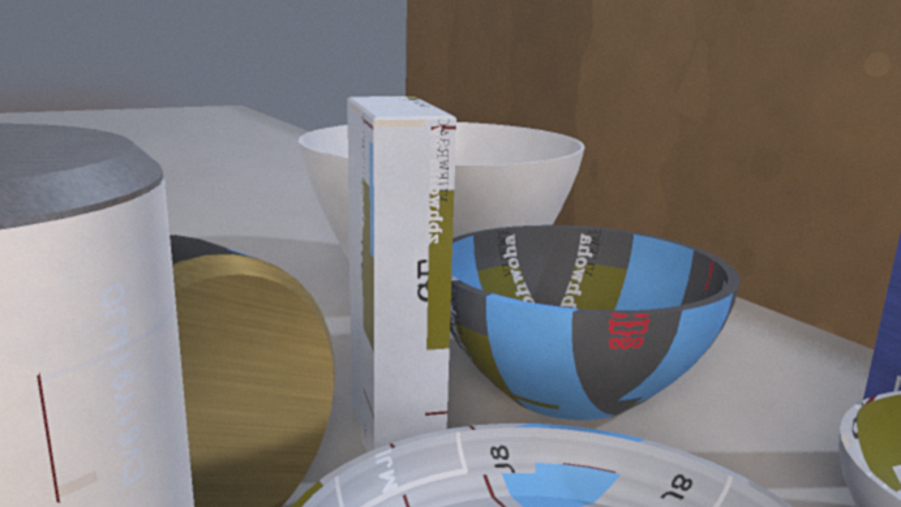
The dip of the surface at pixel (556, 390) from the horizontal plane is 53°.
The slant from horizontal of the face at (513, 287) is 62°.
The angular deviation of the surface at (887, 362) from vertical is 0°.
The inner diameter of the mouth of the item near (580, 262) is 10.6 cm.
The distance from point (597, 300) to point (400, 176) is 15.5 cm.
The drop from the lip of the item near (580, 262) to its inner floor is 4.5 cm.
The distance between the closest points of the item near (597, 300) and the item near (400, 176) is 0.7 cm.
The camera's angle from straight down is 74°.
